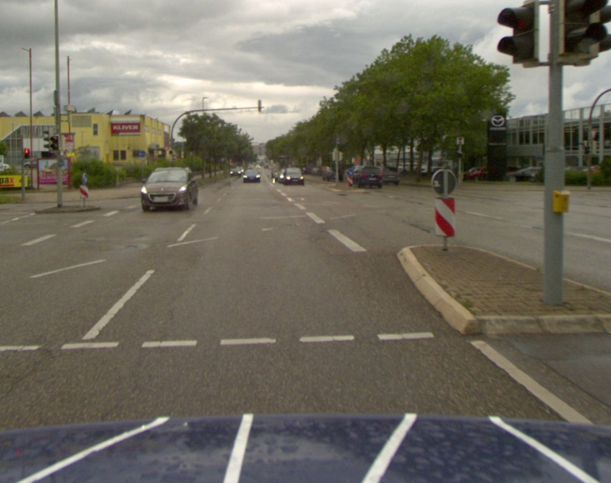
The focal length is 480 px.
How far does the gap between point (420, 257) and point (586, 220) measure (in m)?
8.95

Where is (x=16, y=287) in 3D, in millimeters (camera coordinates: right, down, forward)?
(-4362, 696, 6908)

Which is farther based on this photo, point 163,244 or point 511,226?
point 511,226

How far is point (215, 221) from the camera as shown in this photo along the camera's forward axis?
14755mm

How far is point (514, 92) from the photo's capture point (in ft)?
145

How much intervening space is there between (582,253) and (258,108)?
28.2 m

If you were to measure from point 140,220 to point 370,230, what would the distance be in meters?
7.54

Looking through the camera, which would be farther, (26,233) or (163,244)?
(26,233)

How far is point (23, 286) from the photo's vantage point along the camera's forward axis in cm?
693

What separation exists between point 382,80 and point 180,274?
4005cm

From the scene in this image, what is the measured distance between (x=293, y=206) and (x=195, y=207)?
4.08 metres

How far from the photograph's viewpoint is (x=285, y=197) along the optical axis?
2447cm

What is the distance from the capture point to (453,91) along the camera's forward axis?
39.5 meters

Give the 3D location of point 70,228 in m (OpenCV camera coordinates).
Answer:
(-6.95, -0.36, 13.51)

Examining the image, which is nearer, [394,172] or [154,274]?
[154,274]

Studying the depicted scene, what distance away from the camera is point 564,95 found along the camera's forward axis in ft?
14.9

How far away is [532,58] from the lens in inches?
176

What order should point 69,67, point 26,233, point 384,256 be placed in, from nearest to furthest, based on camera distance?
point 384,256, point 26,233, point 69,67

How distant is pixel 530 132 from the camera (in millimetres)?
58307

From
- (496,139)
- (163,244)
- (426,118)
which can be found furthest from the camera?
(496,139)

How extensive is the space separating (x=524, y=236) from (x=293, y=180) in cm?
3007

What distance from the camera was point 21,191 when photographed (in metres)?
27.7

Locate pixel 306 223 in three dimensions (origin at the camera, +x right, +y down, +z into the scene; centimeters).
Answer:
(-6, -56, 1386)
